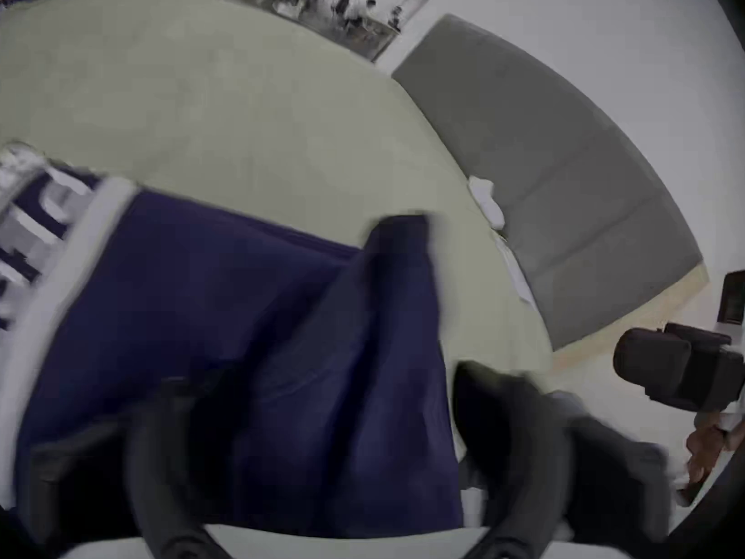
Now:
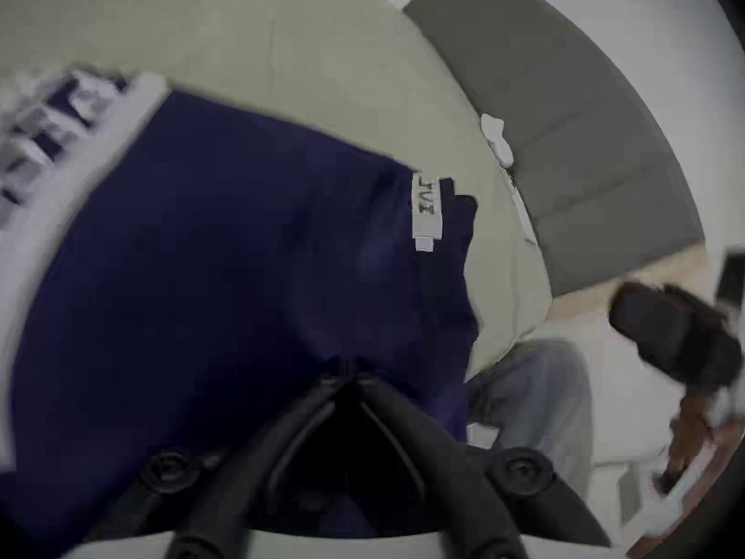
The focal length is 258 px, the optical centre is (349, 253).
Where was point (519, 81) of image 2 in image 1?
[505, 139]
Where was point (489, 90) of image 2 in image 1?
[476, 150]
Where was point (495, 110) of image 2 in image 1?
[483, 171]
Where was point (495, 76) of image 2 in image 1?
[481, 136]
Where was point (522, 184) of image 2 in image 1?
[514, 244]
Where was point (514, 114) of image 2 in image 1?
[504, 172]
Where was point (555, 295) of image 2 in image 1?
[555, 349]
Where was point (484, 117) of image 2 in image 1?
[472, 179]
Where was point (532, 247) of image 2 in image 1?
[528, 305]
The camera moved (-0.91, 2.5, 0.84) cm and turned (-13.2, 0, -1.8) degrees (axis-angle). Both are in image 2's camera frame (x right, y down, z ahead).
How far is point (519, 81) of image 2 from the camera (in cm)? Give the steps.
Match in image 1: (505, 139)
Lens distortion: too large to triangulate
Estimated depth ≈ 42.0 cm
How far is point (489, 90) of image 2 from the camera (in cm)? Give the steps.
Match in image 1: (476, 150)
Lens distortion: too large to triangulate
Estimated depth ≈ 49.0 cm
